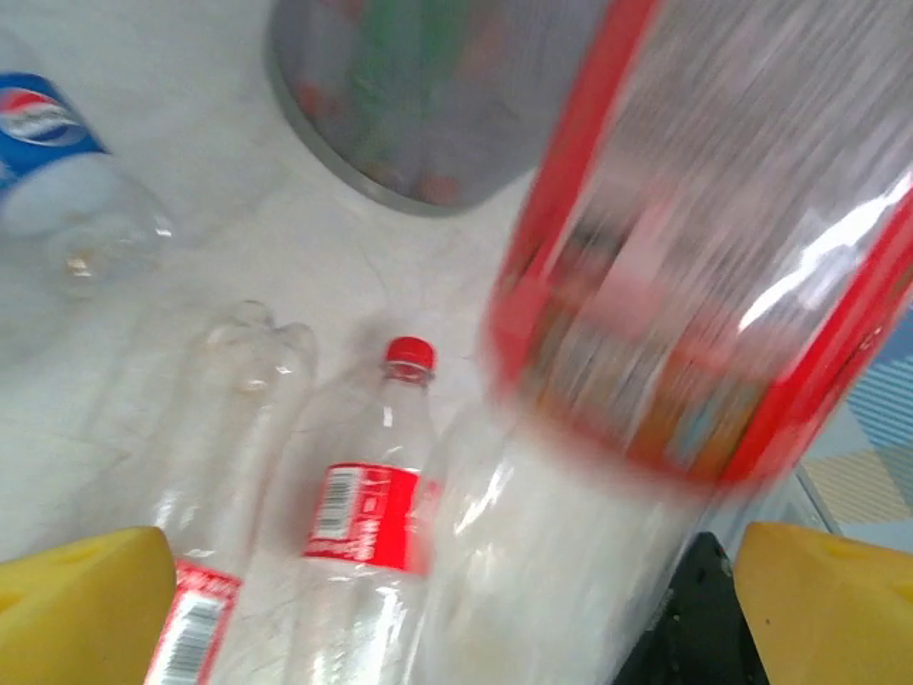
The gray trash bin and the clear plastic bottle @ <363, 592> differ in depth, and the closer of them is the clear plastic bottle.
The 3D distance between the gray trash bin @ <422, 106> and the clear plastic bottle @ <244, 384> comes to 18.3 centimetres.
